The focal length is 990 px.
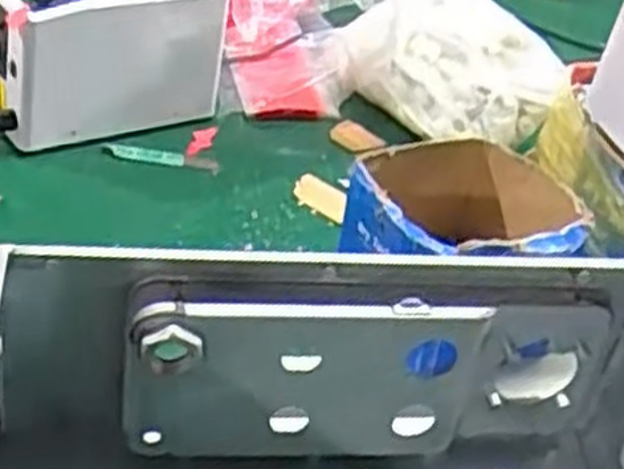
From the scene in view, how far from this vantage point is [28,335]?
53.1cm

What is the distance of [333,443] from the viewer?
0.554 m

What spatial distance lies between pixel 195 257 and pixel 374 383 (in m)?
0.119

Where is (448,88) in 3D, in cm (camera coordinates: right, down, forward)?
(13.3, -14.4, 96.9)

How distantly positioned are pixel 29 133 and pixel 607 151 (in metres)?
0.507

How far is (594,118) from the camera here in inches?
31.85

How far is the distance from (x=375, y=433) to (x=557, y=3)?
1058 millimetres

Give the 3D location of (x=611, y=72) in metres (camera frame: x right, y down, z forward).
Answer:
(0.234, -0.127, 0.781)

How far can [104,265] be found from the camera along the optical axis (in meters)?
0.481

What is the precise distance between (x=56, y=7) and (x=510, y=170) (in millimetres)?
403

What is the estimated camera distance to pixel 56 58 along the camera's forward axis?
874 millimetres

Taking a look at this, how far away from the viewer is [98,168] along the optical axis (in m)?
0.880

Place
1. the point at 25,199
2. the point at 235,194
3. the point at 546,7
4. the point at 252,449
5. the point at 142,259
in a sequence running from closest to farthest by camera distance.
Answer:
the point at 142,259 → the point at 252,449 → the point at 25,199 → the point at 235,194 → the point at 546,7

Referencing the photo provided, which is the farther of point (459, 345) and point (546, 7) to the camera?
point (546, 7)

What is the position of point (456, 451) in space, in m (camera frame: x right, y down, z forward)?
(0.082, 0.124, 0.586)

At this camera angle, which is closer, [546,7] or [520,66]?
[520,66]

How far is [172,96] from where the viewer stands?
3.145 feet

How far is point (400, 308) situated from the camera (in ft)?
1.680

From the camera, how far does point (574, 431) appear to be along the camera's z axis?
0.607 meters

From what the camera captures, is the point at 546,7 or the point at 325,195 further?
the point at 546,7

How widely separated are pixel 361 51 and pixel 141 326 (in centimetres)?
59.0

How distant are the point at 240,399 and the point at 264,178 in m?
0.456

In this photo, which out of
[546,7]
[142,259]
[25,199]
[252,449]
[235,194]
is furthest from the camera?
[546,7]
